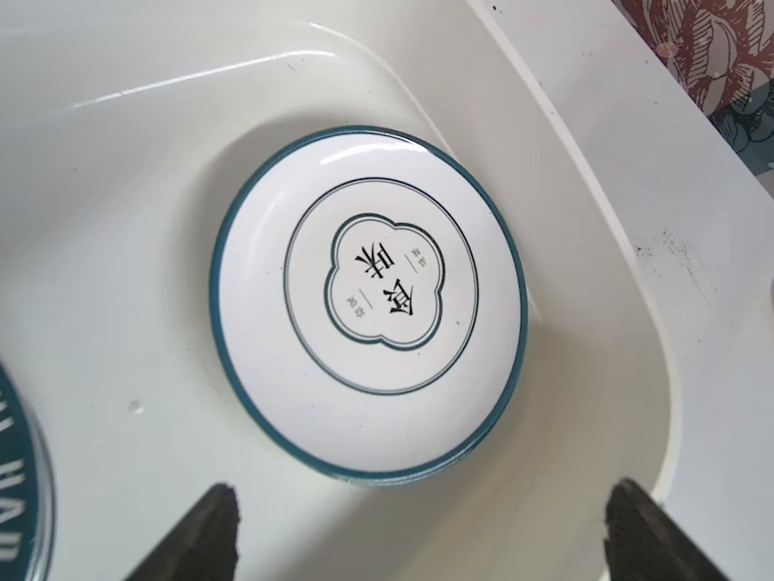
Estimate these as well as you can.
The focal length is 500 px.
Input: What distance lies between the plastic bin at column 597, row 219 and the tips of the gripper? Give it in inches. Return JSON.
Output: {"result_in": 8.2}
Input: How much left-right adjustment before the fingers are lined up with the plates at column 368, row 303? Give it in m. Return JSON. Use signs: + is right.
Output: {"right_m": -0.027}
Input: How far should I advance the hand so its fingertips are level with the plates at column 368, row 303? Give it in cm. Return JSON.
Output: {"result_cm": 17.3}
